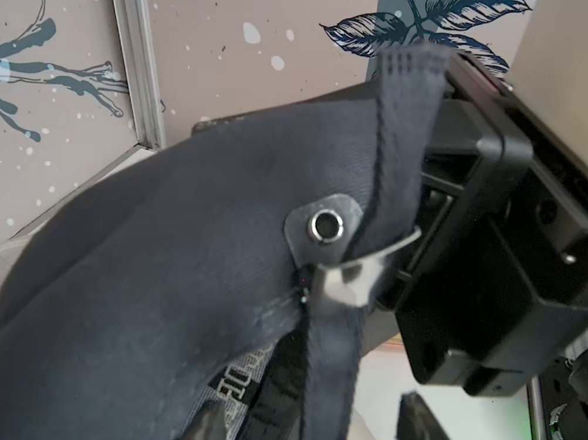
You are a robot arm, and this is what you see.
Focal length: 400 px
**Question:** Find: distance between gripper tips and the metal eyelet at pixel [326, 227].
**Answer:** About 0.047m.

